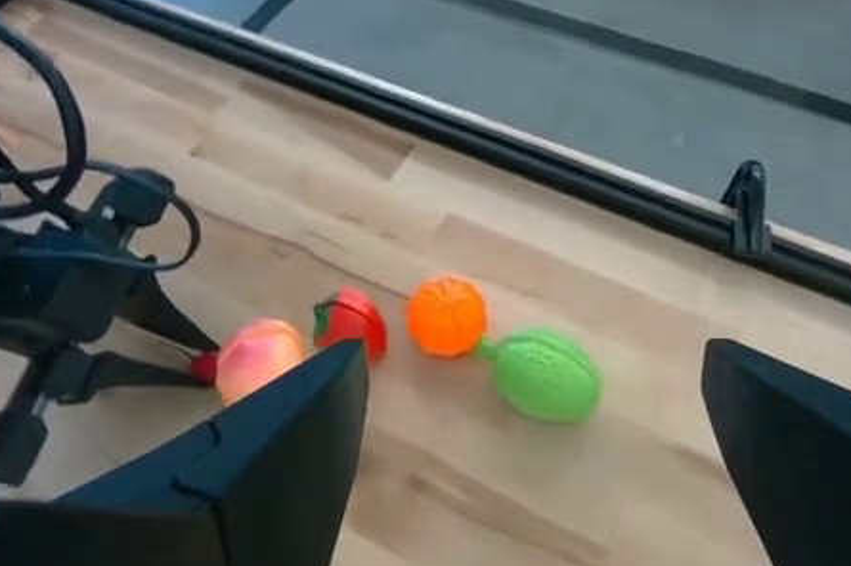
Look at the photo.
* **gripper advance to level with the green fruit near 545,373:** 22.2 cm.
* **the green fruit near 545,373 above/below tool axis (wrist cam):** 13.4 cm down.
